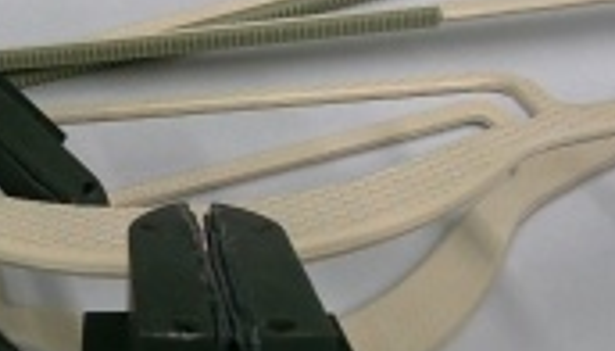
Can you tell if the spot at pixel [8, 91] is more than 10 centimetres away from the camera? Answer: Yes.
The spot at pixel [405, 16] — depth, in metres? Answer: 0.249 metres.
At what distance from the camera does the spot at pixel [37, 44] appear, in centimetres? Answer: 23.6 centimetres.
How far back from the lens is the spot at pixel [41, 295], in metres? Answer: 0.193 metres.
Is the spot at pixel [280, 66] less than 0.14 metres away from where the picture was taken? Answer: No.
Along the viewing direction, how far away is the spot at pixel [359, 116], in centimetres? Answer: 23.2 centimetres.
